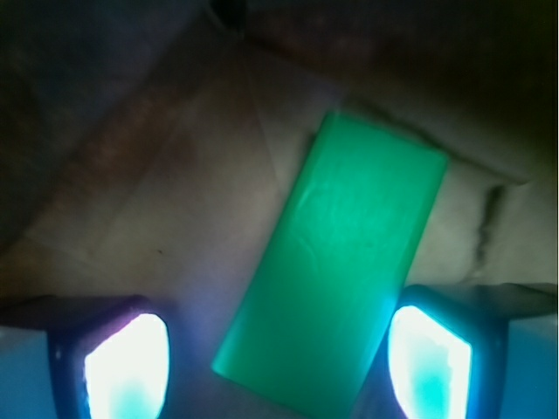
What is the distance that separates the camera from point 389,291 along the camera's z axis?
0.264ft

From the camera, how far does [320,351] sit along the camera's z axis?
0.080m

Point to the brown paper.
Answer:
(167, 201)

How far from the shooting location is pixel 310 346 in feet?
0.263

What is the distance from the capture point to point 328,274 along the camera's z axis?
82 millimetres

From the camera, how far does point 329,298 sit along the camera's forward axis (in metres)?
0.081
